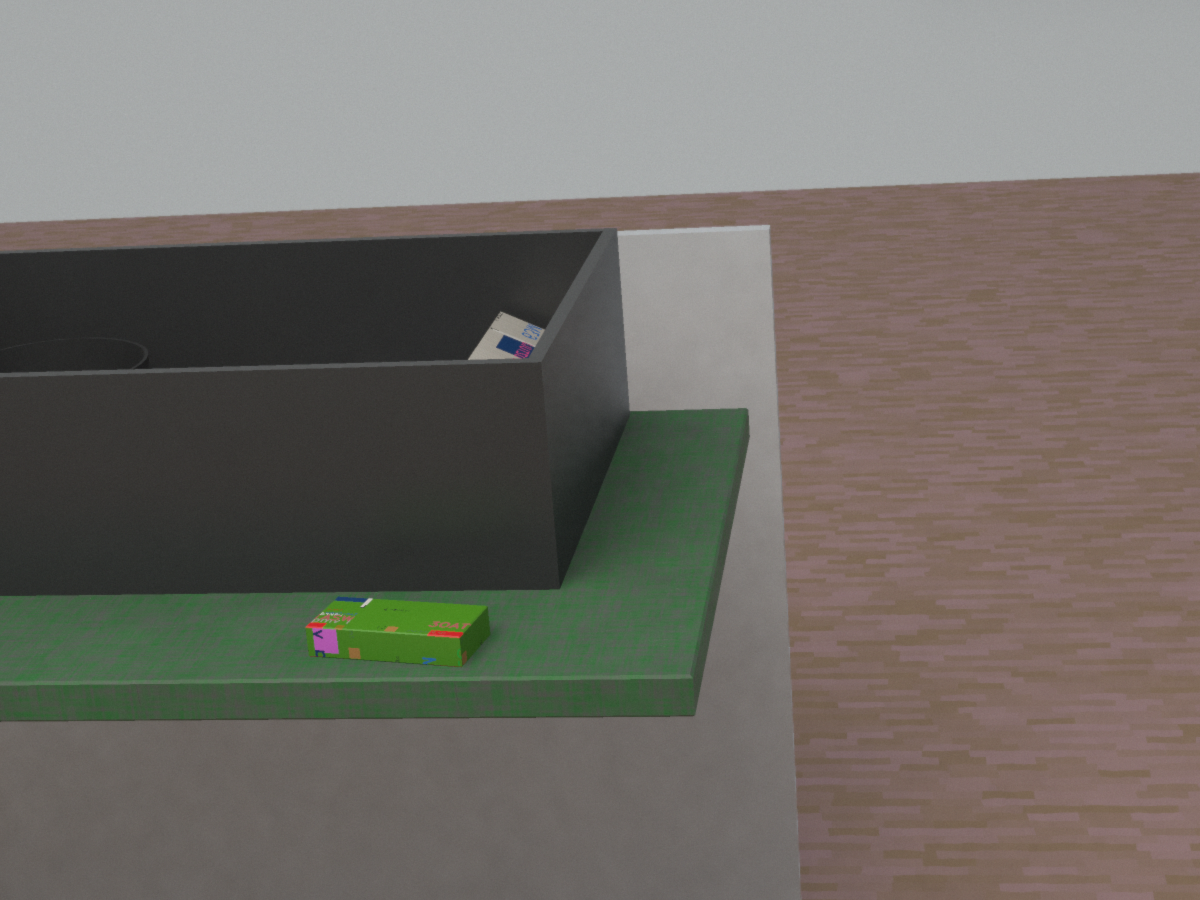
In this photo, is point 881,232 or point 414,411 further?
point 881,232

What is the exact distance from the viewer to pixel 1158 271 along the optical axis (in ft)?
16.512

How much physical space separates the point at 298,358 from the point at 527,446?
0.481 metres

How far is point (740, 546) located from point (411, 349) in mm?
472

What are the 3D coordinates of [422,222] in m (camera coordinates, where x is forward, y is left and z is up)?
(6.081, 0.495, 0.635)

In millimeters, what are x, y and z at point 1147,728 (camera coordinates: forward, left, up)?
(2864, -720, -366)

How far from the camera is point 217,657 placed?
1488 mm

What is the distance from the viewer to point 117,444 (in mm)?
1570

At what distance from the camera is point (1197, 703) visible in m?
2.923

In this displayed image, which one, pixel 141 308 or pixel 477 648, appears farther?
pixel 141 308

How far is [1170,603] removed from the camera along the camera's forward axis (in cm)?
324.2

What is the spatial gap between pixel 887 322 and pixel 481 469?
10.962 feet

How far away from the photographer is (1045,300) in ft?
15.967

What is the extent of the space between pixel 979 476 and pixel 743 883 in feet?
5.257

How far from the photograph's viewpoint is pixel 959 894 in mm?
2504

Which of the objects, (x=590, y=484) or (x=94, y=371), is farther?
(x=590, y=484)

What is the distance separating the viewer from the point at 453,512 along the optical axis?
61.08 inches

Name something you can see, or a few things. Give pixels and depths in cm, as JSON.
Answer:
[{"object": "box", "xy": [398, 631], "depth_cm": 145.1}]
